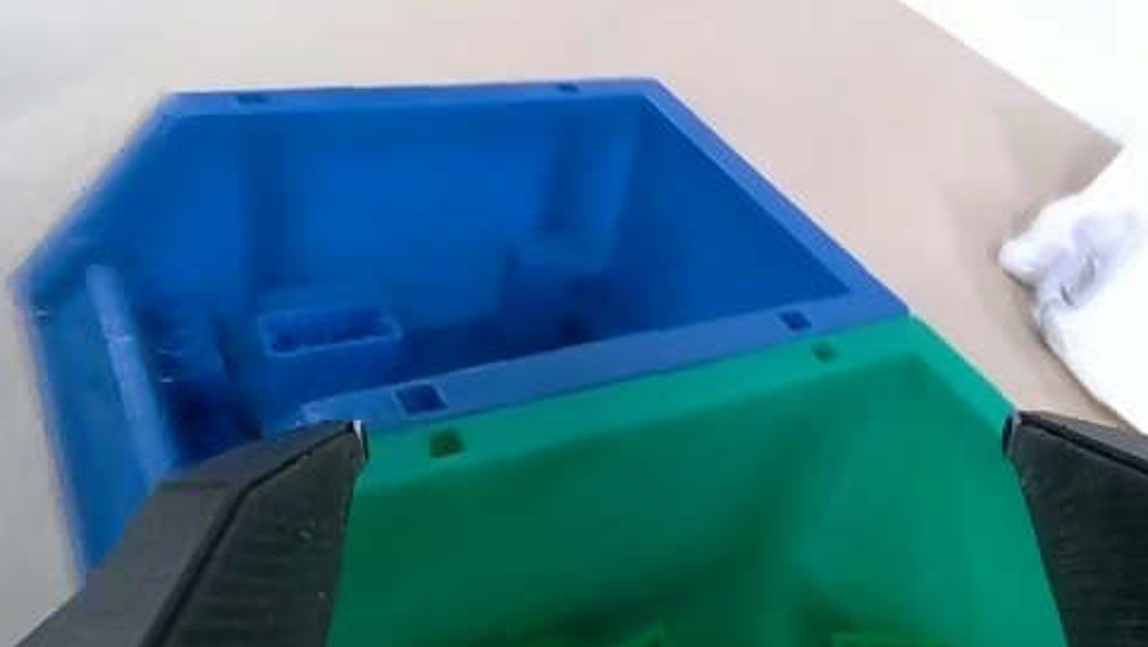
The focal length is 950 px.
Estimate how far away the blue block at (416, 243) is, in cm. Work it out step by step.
Physical size ≈ 17.5 cm
Endpoints: (37, 362), (727, 146)
Size in pixels = √((727 − 37)² + (362 − 146)²) = 723 px
Distance from the camera = focal length × physical size ÷ size in pixels = 950 × 17.5 ÷ 723 = 23.0 cm
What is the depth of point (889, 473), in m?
0.219
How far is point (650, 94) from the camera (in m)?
0.271
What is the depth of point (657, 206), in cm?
27.3
